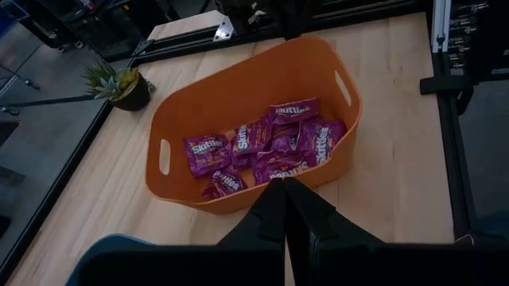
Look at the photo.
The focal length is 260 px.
[request] What distance is the orange bin from the camera at?
A) 11.1 centimetres B) 20.9 centimetres C) 39.2 centimetres D) 73.5 centimetres
[reply] C
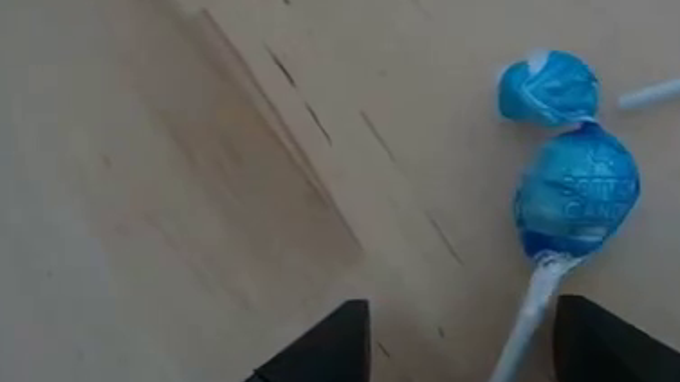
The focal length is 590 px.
[request] What distance is the crinkled blue wrapper near 576,197 from the camera at?
A) 4.9 centimetres B) 9.9 centimetres C) 20.1 centimetres
[reply] B
